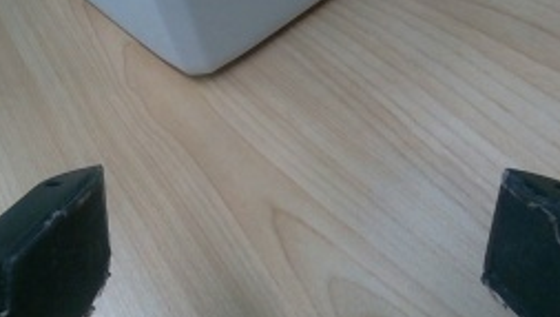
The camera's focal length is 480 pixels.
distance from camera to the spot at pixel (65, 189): 8 centimeters
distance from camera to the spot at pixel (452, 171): 16 centimeters
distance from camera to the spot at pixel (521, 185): 9 centimeters
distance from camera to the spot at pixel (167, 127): 19 centimeters
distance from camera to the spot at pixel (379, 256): 15 centimeters
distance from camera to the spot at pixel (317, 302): 14 centimeters
